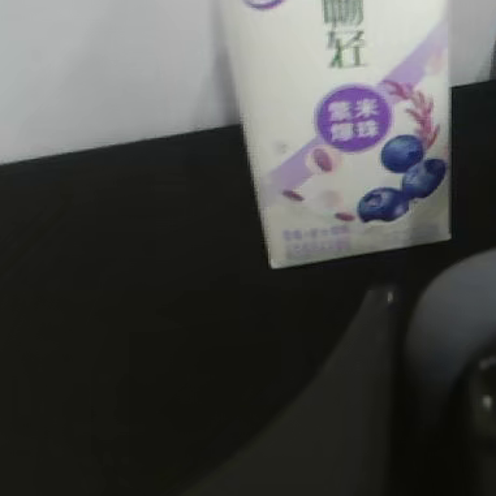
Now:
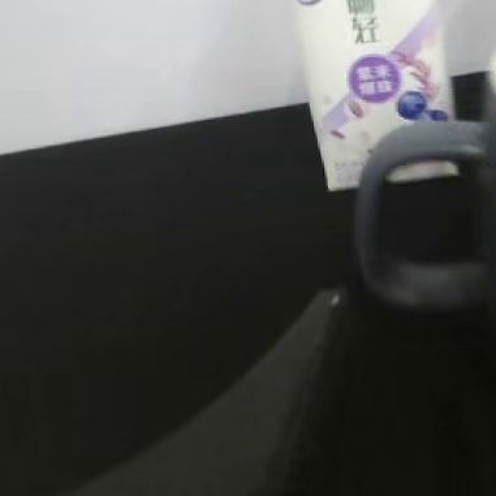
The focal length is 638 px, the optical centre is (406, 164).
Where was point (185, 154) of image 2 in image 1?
[44, 209]
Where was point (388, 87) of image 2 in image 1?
[372, 130]
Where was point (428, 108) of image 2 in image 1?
[425, 158]
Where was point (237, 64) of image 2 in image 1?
[120, 77]
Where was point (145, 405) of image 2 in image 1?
out of view
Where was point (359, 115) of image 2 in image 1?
[328, 168]
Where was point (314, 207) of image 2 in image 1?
[258, 301]
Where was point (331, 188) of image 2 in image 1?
[275, 265]
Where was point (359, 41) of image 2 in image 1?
[337, 64]
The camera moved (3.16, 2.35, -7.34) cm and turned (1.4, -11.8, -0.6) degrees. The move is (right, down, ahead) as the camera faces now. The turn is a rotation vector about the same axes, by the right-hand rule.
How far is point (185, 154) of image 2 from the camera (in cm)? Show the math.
In image 1: (44, 209)
Lens distortion: small
Corrected for the turn = (44, 209) rotated by (-1.4, 11.8, 0.6) degrees = (201, 217)
Parallax in y = 217 − 154 = 63 px
Pixels from centre = 217 − 164 = 53 px
Depth = (focal length × move down − pixels from centre × move ahead) ÷ parallax = (638 × 2.35 − 53 × (-7.34)) ÷ 63 = (1499.3 − (-389.02)) ÷ 63 = 1888.32 ÷ 63 = 30.0 cm
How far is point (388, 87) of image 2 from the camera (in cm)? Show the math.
In image 1: (372, 130)
Lens distortion: small
Corrected for the turn = (372, 130) rotated by (-1.4, 11.8, 0.6) degrees = (504, 146)
Parallax in x = 504 − 388 = 116 px
Pixels from centre = 504 − 406 = 98 px
Depth = (focal length × move right − pixels from centre × move ahead) ÷ parallax = (638 × 3.16 − 98 × (-7.34)) ÷ 116 = (2016.08 − (-719.32)) ÷ 116 = 2735.4 ÷ 116 = 23.6 cm
